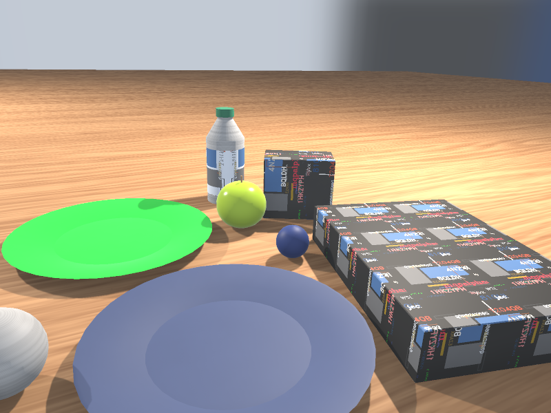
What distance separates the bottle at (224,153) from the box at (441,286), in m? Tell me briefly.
That's roughly 0.417m.
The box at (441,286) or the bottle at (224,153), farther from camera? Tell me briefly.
It's the bottle.
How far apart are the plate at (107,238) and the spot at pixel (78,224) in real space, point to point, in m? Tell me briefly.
Straight line: 0.072m.
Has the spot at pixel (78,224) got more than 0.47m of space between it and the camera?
Yes
